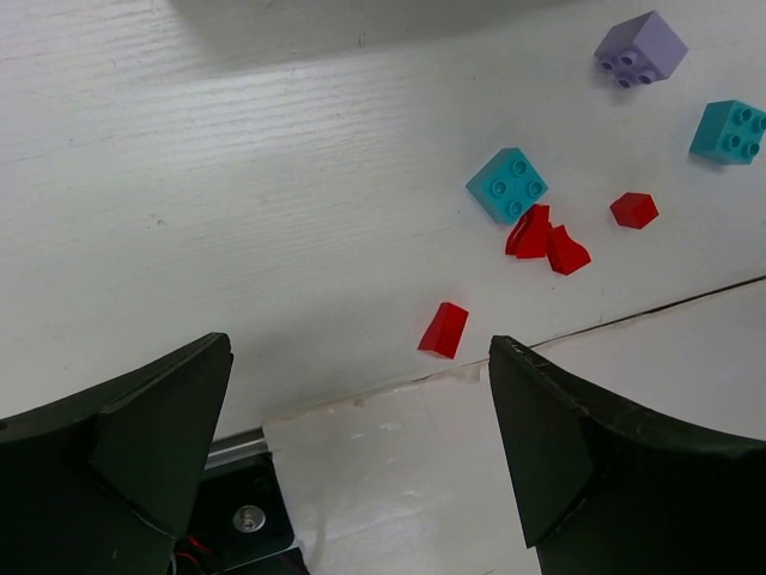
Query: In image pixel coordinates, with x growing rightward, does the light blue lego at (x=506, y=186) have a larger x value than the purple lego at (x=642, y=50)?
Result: no
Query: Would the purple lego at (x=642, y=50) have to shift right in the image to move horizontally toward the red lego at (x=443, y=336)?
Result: no
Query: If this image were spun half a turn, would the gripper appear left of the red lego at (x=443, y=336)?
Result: no
